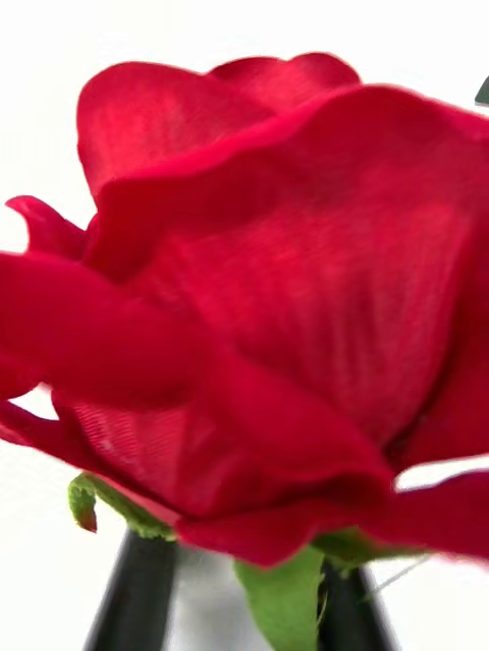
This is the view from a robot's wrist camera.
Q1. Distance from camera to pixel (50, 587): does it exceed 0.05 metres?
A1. Yes.

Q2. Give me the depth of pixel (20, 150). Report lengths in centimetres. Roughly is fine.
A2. 10 centimetres.

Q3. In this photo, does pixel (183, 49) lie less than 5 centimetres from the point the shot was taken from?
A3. No.

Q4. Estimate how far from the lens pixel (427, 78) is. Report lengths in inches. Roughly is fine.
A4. 4 inches.

